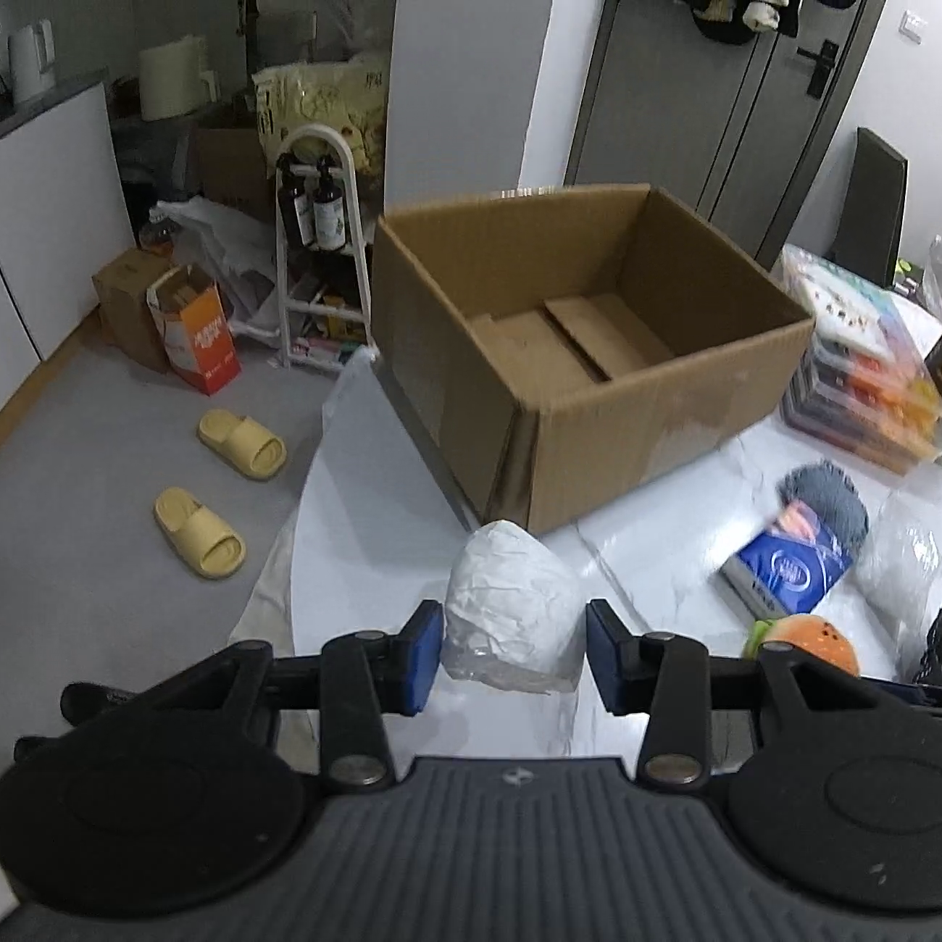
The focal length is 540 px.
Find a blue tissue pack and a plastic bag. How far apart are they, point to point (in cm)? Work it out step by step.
Blue tissue pack: pixel (789, 567), depth: about 25.6 cm
Plastic bag: pixel (515, 606), depth: about 14.1 cm
Difference in the image plane: about 14.4 cm
Depth difference = 25.6 - 14.1 = 11.5 cm
Straight-line distance = sqrt(difference in the image plane^2 + depth difference^2) = sqrt(14.4^2 + 11.5^2) = 18.4 cm
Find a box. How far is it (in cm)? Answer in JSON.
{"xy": [576, 341], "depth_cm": 35.5}
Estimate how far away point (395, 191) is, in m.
0.864
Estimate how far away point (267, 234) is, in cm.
107.4
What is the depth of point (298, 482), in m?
1.074
